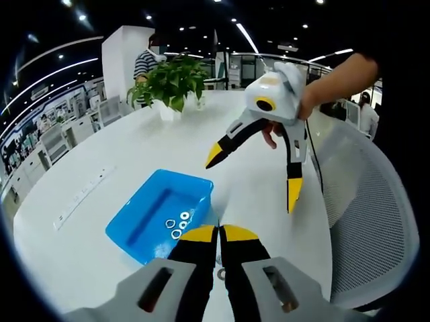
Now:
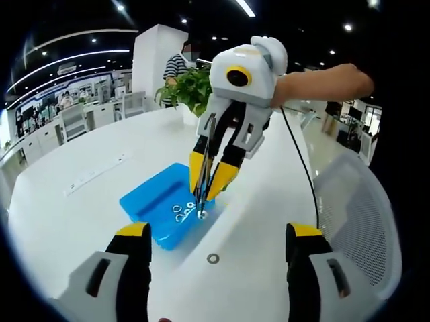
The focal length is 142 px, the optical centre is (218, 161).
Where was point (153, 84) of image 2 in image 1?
[125, 86]
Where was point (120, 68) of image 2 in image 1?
[92, 78]
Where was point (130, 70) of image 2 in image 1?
[101, 77]
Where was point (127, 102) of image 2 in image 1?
[104, 111]
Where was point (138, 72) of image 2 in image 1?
[109, 77]
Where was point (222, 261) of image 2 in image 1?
hidden
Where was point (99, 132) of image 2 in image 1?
[78, 149]
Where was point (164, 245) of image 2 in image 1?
hidden
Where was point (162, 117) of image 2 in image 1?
[139, 119]
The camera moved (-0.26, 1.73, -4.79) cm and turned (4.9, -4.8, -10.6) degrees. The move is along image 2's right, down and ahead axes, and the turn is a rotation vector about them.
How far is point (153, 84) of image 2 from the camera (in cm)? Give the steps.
Match in image 1: (125, 86)
Lens distortion: too large to triangulate
Estimated depth ≈ 249.1 cm
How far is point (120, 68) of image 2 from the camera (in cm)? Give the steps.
Match in image 1: (92, 78)
Lens distortion: too large to triangulate
Estimated depth ≈ 358.0 cm
